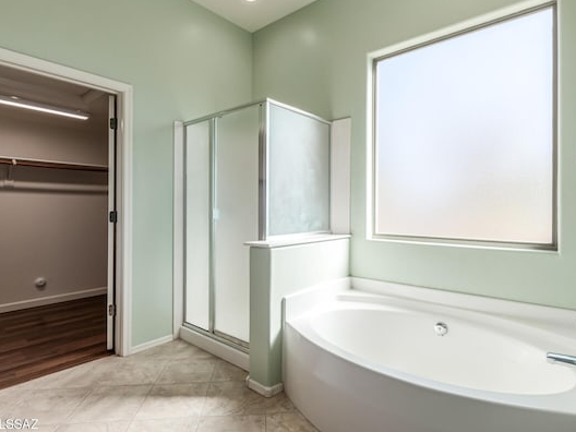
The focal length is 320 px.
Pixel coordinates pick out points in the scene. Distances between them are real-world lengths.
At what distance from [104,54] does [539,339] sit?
11.1 feet

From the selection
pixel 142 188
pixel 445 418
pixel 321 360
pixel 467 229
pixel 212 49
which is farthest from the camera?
pixel 212 49

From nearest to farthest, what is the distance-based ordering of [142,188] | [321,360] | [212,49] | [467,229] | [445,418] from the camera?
1. [445,418]
2. [321,360]
3. [467,229]
4. [142,188]
5. [212,49]

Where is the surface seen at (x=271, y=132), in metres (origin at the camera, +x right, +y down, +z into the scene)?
(-0.12, -0.58, 2.24)

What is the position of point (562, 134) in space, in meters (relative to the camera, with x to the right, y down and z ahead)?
(1.51, -0.45, 1.74)

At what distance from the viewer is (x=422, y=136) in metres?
2.37

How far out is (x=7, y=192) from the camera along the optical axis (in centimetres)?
372

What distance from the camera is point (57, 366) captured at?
94.5 inches

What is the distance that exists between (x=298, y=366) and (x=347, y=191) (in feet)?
4.54

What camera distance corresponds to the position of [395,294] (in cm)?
238

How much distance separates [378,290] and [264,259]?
1.00m

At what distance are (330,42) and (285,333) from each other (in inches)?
94.5

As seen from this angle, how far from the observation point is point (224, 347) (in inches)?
99.1

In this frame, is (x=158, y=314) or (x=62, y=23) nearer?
(x=62, y=23)

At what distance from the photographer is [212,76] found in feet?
10.4

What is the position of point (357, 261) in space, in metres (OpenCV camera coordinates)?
(0.56, 0.37, 2.61)

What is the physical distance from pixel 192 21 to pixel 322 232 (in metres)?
2.28

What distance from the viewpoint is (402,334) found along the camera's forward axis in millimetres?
2132

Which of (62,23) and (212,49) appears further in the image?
(212,49)

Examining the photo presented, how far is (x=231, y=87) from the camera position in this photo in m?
3.33

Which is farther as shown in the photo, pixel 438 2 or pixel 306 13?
pixel 306 13

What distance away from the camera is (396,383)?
4.40 ft

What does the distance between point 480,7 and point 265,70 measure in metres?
1.99
